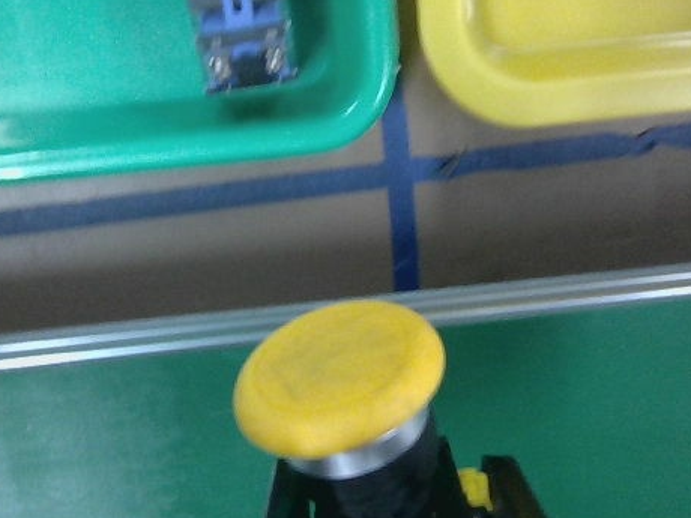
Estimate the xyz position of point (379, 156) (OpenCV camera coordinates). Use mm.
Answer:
(13, -38, 259)

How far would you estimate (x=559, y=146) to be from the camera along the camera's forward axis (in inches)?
10.35

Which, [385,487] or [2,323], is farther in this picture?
[2,323]

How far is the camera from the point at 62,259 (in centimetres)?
26.0

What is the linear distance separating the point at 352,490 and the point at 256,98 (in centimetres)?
15.0

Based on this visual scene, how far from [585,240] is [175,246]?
0.518ft

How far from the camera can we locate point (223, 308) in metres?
0.270

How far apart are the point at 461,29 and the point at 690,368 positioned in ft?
0.412

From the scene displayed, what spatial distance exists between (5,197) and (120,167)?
0.177 ft

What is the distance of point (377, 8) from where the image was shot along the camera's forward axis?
0.220m

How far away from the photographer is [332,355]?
150mm

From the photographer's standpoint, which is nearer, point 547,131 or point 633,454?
point 633,454

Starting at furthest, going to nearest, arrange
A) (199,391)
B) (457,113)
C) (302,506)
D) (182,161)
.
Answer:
(457,113), (182,161), (199,391), (302,506)

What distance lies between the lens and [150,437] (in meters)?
0.206

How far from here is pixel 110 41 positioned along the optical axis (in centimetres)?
23.9

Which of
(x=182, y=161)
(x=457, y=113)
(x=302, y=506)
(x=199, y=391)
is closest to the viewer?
(x=302, y=506)

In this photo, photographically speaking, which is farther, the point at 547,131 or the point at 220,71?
the point at 547,131

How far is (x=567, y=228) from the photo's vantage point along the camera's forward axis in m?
0.271

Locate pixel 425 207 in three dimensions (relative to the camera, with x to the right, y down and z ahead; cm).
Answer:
(3.0, -1.9, 26.5)

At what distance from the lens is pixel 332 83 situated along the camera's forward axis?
0.788ft

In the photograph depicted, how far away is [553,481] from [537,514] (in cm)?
9.7

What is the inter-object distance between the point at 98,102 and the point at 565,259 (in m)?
0.184

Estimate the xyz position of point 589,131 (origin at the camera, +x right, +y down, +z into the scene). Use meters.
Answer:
(0.092, -0.048, 0.262)
